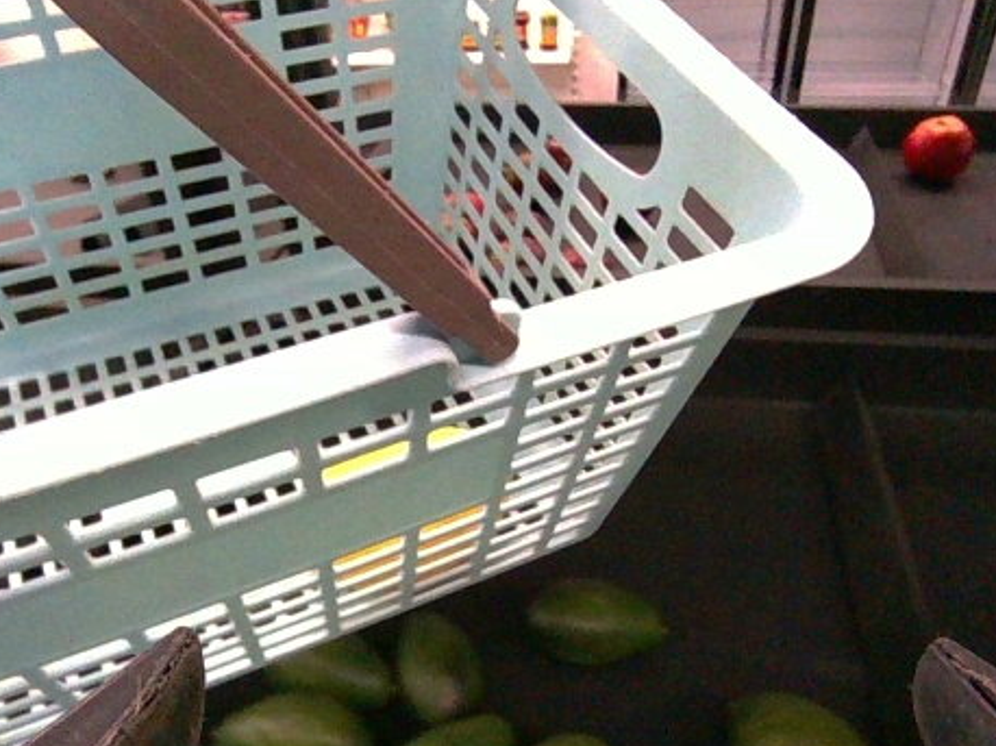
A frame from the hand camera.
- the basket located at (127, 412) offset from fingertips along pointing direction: 72 mm
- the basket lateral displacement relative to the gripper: left 77 mm
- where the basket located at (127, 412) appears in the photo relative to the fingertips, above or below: above
